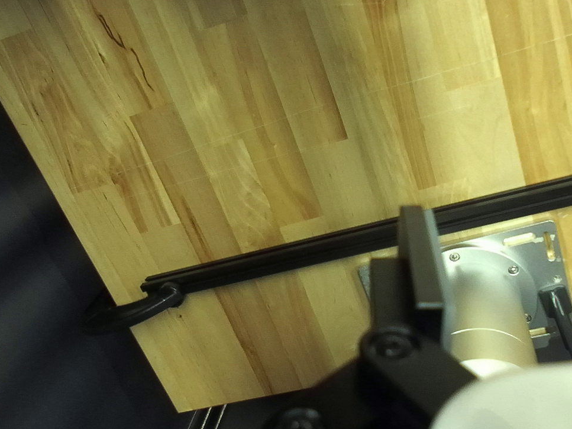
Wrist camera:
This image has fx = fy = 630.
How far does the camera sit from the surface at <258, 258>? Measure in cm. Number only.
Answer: 60
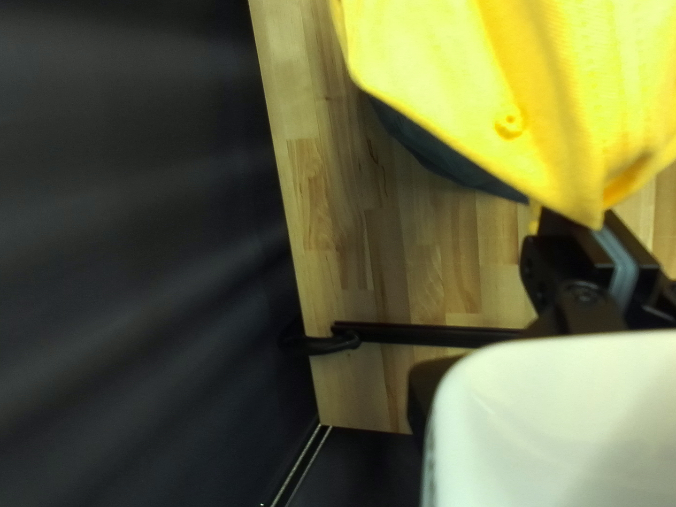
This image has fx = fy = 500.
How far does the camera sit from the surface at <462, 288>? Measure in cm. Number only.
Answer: 60
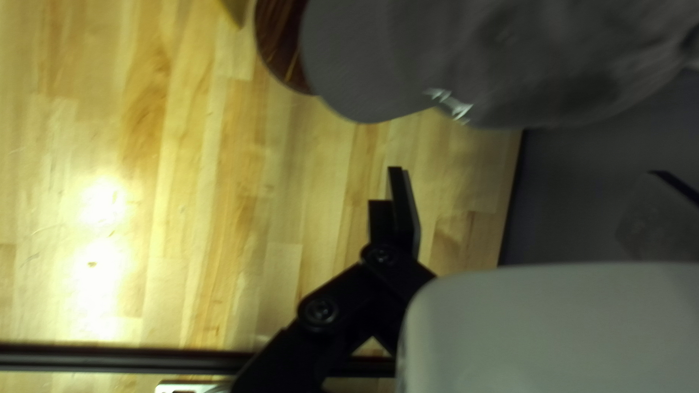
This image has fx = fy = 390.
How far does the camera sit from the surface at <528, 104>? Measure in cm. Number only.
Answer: 20
